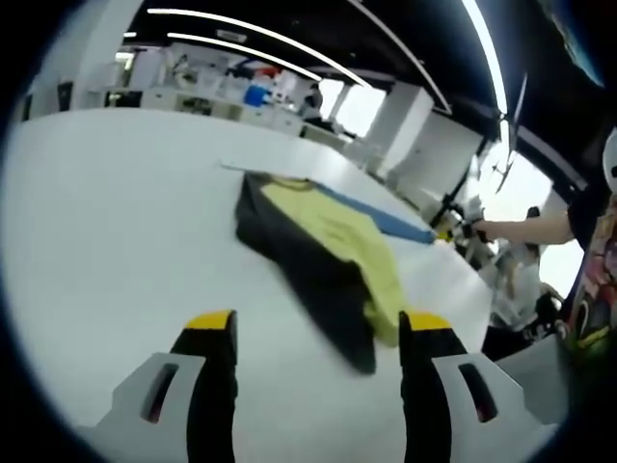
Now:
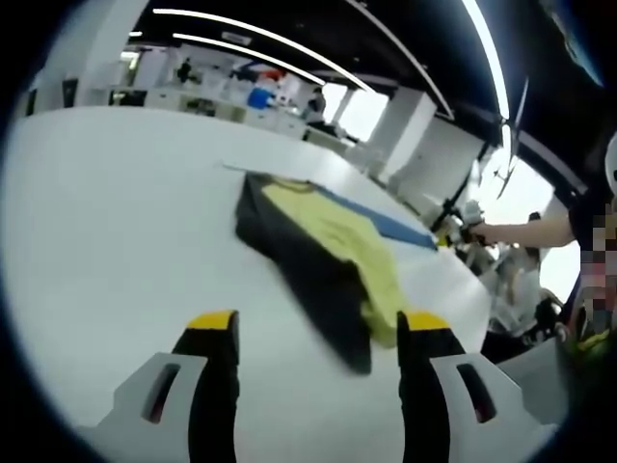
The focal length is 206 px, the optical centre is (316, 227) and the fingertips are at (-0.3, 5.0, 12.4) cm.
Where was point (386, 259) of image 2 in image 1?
[386, 257]
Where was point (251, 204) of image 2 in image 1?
[250, 203]
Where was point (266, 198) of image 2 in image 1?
[265, 197]
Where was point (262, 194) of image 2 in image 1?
[261, 193]
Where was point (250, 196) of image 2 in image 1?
[248, 195]
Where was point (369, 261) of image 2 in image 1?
[370, 260]
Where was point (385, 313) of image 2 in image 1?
[387, 313]
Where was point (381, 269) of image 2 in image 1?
[382, 268]
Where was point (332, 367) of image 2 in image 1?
[334, 367]
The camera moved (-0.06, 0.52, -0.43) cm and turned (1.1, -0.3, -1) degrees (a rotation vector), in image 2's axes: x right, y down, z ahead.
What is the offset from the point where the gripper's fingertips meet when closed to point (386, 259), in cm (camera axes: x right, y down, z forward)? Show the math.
Match in image 1: (386, 257)
Lens distortion: small
Without the rotation = (386, 257) rotated by (-1.1, 0.3, 1) degrees = (387, 262)
Parallax in y = 262 - 259 = 3 px, too small to triangulate
Estimated depth: about 32.9 cm
Right of the camera: about 11.7 cm
Down from the camera: about 5.5 cm
Offset = (right, down, depth) - fingertips = (11.7, 5.5, 32.9) - (-0.3, 5.0, 12.4) = (12.0, 0.5, 20.5) cm
Would the fingertips close on that exact spot? no
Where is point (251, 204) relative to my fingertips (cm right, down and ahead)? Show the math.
Match in image 1: (250, 203)
Lens distortion: small
Without the rotation = (250, 203) rotated by (-1.1, 0.3, 1) degrees = (252, 206)
Parallax in y = 206 - 204 = 2 px, too small to triangulate
Estimated depth: about 31.3 cm
Right of the camera: about -10.4 cm
Down from the camera: about -3.7 cm
Offset = (right, down, depth) - fingertips = (-10.4, -3.7, 31.3) - (-0.3, 5.0, 12.4) = (-10.1, -8.7, 18.9) cm
Would the fingertips close on that exact spot? no
